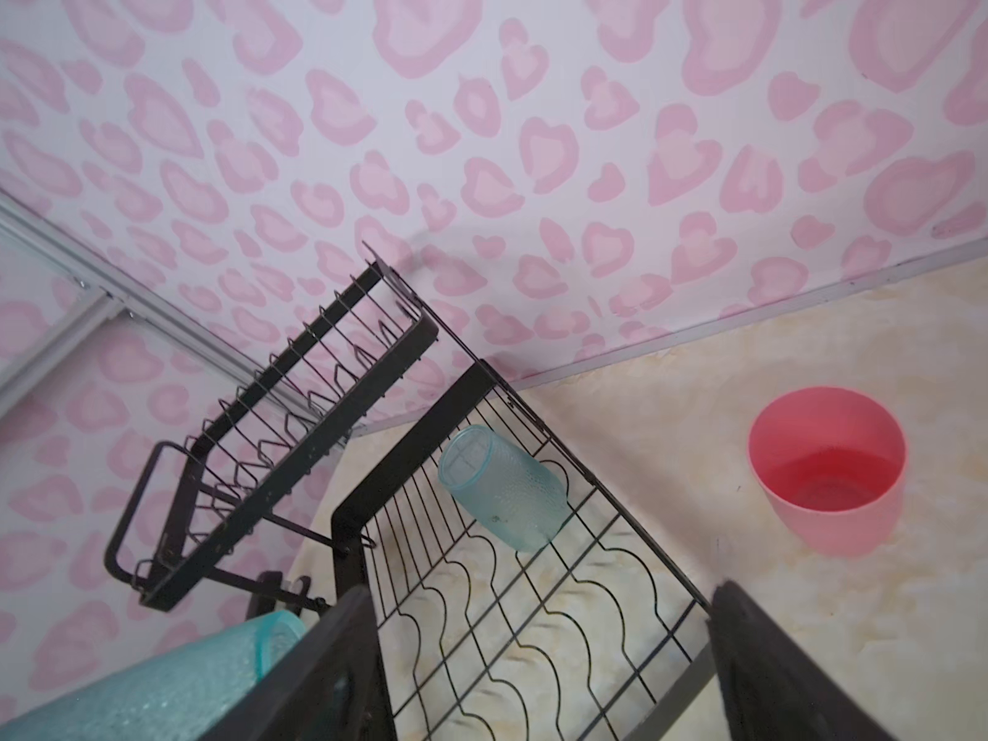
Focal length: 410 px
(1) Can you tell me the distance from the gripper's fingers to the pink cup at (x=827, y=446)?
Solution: It's 28.5cm.
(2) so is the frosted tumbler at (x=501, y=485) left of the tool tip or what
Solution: Yes.
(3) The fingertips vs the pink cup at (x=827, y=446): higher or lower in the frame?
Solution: In the frame, the fingertips appear lower than the pink cup at (x=827, y=446).
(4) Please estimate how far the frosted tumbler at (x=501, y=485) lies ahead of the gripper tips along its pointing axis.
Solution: Roughly 20.9cm.
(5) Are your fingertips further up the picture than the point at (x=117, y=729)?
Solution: Yes.
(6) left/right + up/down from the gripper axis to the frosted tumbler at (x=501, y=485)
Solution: The gripper should go 2.7cm left and 14.7cm down.
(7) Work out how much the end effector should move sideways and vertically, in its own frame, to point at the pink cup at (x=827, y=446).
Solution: Shift 20.7cm right and 8.7cm down.
